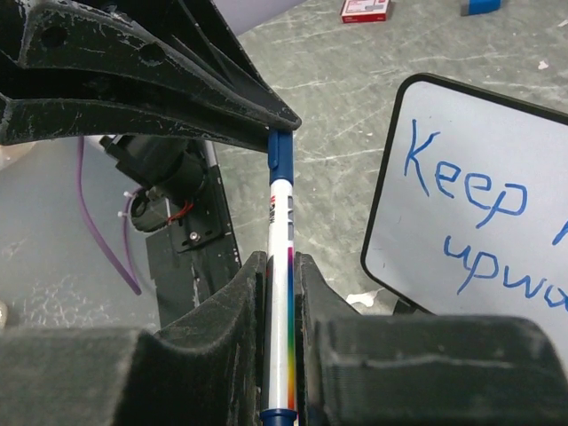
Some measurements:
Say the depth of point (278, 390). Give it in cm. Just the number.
10.2
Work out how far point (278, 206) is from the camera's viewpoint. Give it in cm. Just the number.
15.8
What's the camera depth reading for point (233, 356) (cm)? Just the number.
7.1
